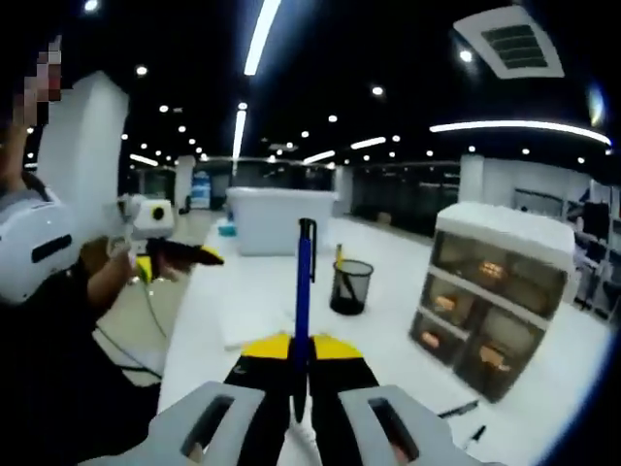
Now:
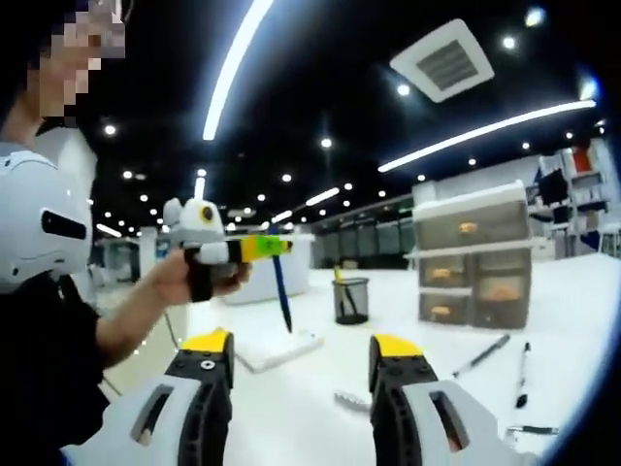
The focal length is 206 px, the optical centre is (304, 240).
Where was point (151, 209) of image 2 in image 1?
[190, 139]
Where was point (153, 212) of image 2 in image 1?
[192, 141]
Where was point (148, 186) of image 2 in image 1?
[187, 118]
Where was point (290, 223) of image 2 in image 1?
[333, 163]
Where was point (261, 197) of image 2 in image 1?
[305, 134]
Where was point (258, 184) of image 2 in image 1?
[303, 122]
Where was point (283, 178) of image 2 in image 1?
[329, 118]
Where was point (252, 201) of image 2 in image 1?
[295, 137]
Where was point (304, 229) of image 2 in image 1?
[345, 171]
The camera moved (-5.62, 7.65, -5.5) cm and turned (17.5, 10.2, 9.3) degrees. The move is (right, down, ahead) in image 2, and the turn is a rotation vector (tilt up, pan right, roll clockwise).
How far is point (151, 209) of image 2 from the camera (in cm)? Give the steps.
Same point in image 1: (190, 139)
Lens distortion: too large to triangulate
Depth ≈ 480.8 cm
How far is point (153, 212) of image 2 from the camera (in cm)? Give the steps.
Same point in image 1: (192, 141)
Lens distortion: too large to triangulate
Depth ≈ 488.3 cm
